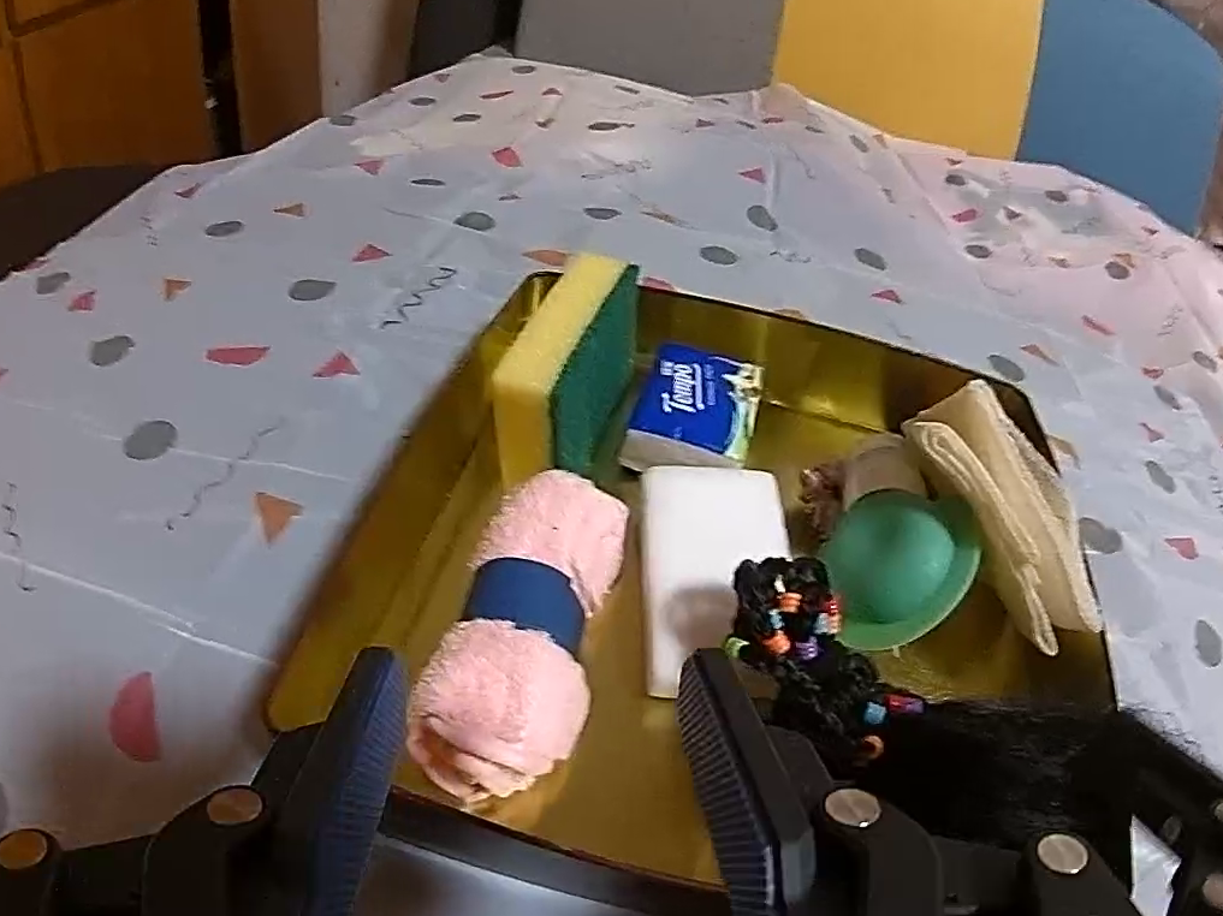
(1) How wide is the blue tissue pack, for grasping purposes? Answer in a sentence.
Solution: I'd say 2.1 inches.
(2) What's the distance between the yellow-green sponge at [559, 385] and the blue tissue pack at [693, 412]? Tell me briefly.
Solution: Estimated: 2.8 inches.
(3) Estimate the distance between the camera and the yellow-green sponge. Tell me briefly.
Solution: Somewhere near 10.9 inches.
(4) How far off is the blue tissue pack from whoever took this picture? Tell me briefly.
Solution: About 12.5 inches from the camera.
